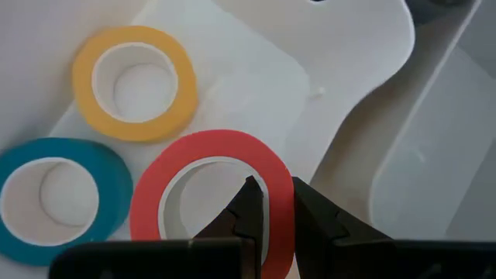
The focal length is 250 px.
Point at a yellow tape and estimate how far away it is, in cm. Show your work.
Location: (166, 125)
Opposite edges: (72, 89), (195, 78)
Span in the image = √((195 − 72)² + (89 − 78)²) = 123 px
Real span ≈ 6.0 cm
Depth = focal length × real span ÷ span in the image = 250 × 6.0 ÷ 123 = 12.2 cm
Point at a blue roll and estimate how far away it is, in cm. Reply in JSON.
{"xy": [87, 152], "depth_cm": 12.0}
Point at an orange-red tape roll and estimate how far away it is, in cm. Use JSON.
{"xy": [215, 142], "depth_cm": 9.1}
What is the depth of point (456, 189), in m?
0.197
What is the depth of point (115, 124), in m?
0.123
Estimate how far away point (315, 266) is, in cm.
7.1
